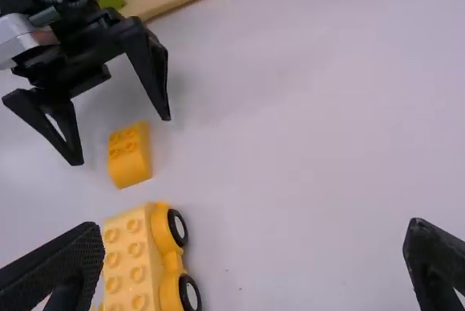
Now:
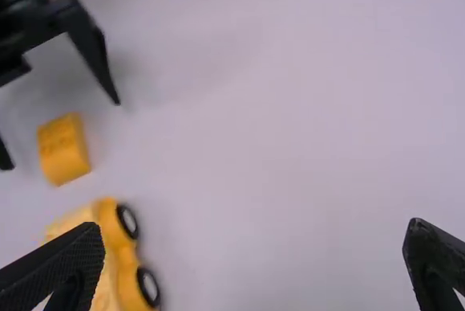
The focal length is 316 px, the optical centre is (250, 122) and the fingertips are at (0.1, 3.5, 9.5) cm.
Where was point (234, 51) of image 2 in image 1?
[294, 70]
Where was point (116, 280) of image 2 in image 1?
[159, 284]
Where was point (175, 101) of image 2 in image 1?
[231, 116]
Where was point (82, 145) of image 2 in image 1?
[147, 151]
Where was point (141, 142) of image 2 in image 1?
[198, 153]
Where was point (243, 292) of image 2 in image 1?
out of view
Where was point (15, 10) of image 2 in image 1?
[90, 29]
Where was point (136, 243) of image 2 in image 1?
[183, 250]
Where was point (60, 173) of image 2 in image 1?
[123, 176]
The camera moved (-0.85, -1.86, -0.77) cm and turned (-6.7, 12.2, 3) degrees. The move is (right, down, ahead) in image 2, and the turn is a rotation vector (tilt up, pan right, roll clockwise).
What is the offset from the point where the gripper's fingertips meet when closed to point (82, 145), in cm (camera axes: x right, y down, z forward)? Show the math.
Same point in image 1: (147, 151)
Lens distortion: small
Without the rotation = (147, 151) rotated by (6.7, -12.2, -3) degrees = (67, 123)
Disparity in y = 123 − 145 = -22 px
Pixels from centre = 123 − 122 = 1 px
Depth = (focal length × move down − pixels from centre × move ahead) / disparity = (316 × (-1.86) − 1 × (-0.77)) / (-22) = (-587.76 − (-0.77)) / (-22) = -586.99 / (-22) = 26.7 cm
Right of the camera = (x − centre x) × depth / focal length = (82 − 250) × 26.7 / 316 = -14.2 cm
Down from the camera = (y − centre y) × depth / focal length = (145 − 122) × 26.7 / 316 = 1.9 cm
Offset = (right, down, depth) − fingertips = (-14.2, 1.9, 26.7) − (0.1, 3.5, 9.5) = (-14.3, -1.6, 17.2) cm
If I closed now, would that point be between the fingertips? no
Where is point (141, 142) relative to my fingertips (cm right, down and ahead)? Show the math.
Same point in image 1: (198, 153)
Lens distortion: small
Without the rotation = (198, 153) rotated by (6.7, -12.2, -3) degrees = (127, 121)
Disparity in y = 121 − 142 = -21 px
Pixels from centre = 121 − 122 = -1 px
Depth = (focal length × move down − pixels from centre × move ahead) / disparity = (316 × (-1.86) − (-1) × (-0.77)) / (-21) = (-587.76 − 0.77) / (-21) = -588.53 / (-21) = 28.0 cm
Right of the camera = (x − centre x) × depth / focal length = (141 − 250) × 28.0 / 316 = -9.7 cm
Down from the camera = (y − centre y) × depth / focal length = (142 − 122) × 28.0 / 316 = 1.8 cm
Offset = (right, down, depth) − fingertips = (-9.7, 1.8, 28.0) − (0.1, 3.5, 9.5) = (-9.8, -1.7, 18.5) cm
If I closed now, would that point be between the fingertips? no
